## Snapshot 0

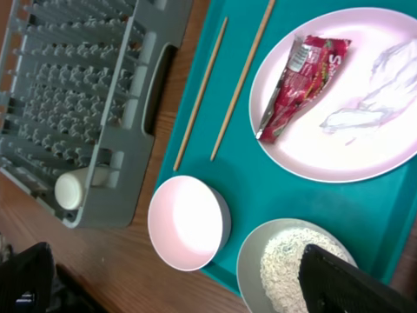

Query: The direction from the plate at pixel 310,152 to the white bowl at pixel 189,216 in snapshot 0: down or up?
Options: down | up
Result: down
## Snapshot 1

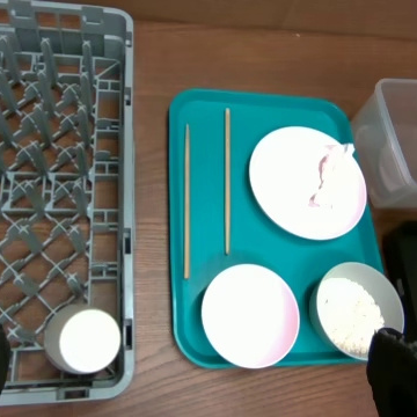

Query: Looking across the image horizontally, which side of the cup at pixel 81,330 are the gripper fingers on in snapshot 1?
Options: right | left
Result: right
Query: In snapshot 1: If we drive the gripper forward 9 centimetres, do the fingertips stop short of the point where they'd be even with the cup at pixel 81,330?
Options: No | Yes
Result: Yes
